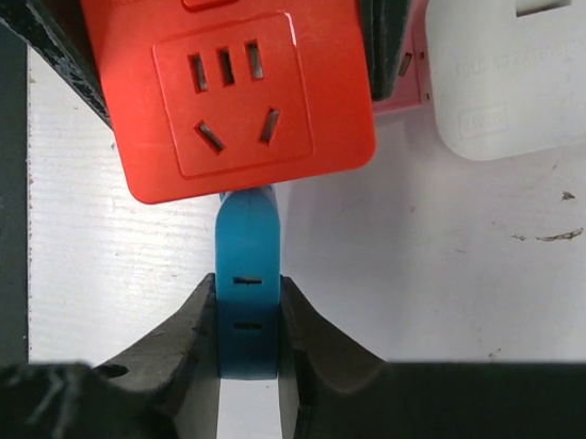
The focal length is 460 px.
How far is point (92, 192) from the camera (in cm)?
20.7
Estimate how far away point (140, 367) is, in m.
0.08
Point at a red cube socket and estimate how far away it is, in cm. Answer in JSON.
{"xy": [229, 57], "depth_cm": 10.3}
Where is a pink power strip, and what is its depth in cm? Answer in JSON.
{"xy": [411, 88], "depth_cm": 16.1}
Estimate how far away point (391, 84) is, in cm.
11.4
